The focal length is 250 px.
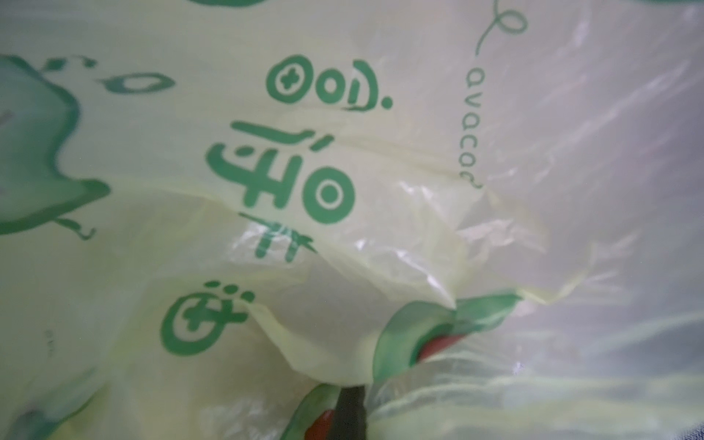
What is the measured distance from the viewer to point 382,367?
0.472 feet

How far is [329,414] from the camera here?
0.415 feet

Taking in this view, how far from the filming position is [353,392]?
0.234ft

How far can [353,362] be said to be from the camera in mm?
143

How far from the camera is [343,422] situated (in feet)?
0.204

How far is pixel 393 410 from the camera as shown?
0.129 meters
